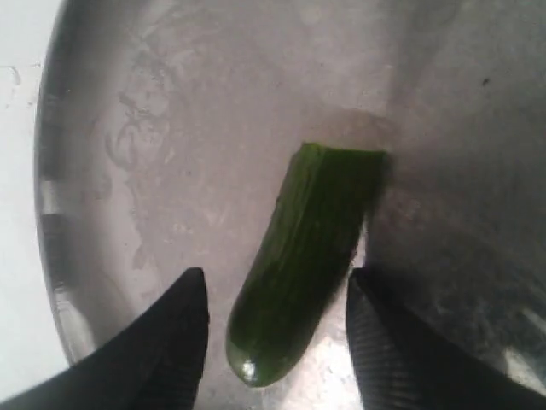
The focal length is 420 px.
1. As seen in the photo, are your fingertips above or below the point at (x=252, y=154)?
Below
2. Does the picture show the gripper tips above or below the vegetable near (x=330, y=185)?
Below
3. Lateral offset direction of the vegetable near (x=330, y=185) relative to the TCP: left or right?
Right
